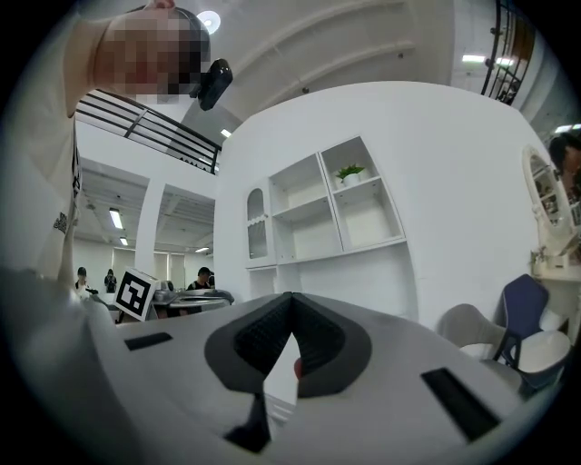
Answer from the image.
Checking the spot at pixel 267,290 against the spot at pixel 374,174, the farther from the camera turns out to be the spot at pixel 267,290.
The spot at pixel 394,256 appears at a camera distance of 69.1 cm.
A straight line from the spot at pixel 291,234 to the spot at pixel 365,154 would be 74.2 cm long.
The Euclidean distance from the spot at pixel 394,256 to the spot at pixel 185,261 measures 767.9 cm.
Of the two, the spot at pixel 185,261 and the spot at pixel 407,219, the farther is the spot at pixel 185,261.
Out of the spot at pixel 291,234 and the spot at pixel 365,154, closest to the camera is the spot at pixel 365,154.
